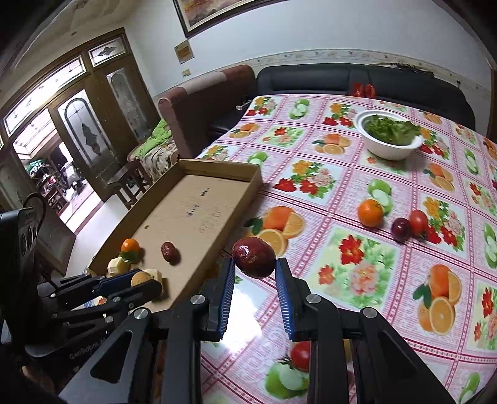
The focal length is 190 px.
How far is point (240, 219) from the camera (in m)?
0.284
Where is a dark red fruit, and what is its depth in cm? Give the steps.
Pixel: (254, 256)
Endpoints: (236, 242), (272, 272)
Span in pixels = √((272 − 236)² + (272 − 242)²) = 47 px
True span ≈ 3.0 cm
Depth = focal length × true span / span in pixels = 190 × 3.0 / 47 = 12.1 cm
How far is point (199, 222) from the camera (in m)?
0.293
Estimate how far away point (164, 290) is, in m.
0.220
